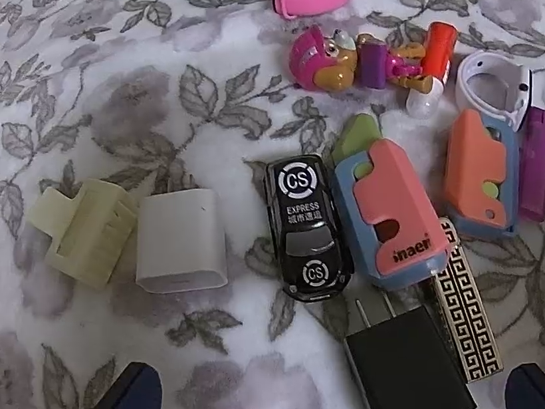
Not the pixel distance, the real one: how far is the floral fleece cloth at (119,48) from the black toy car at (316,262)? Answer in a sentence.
I'd say 0.23 metres.
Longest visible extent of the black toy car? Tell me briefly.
Estimated 0.07 metres.
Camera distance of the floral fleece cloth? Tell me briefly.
0.25 metres from the camera.
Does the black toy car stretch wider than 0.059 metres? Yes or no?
No.
